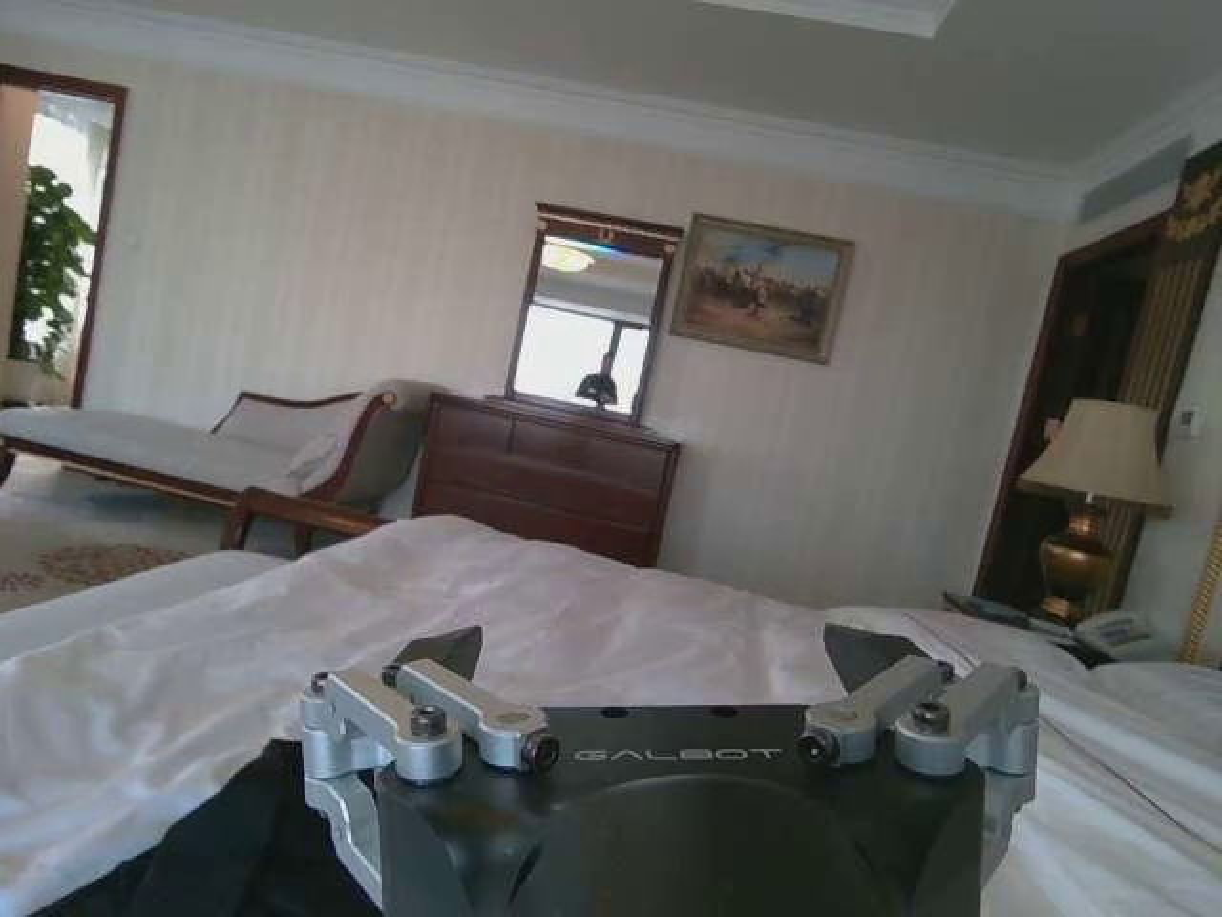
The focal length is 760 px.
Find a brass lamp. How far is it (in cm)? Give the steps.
Pixel: (1100, 459)
Edge pixels: (1081, 399), (1106, 577)
Span in the image = √((1106 - 1081)² + (577 - 399)²) = 180 px
Physical span ≈ 55.9 cm
Distance = focal length × physical span / span in the image = 760 × 55.9 / 180 = 236.0 cm
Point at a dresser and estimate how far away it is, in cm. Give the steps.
Pixel: (531, 472)
Edge pixels: (424, 450), (667, 502)
Span in the image = √((667 - 424)² + (502 - 450)²) = 249 px
Physical span ≈ 111.3 cm
Distance = focal length × physical span / span in the image = 760 × 111.3 / 249 = 339.7 cm
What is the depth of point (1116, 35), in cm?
240.7
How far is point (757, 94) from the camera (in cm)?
334.4
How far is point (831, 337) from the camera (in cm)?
363.7
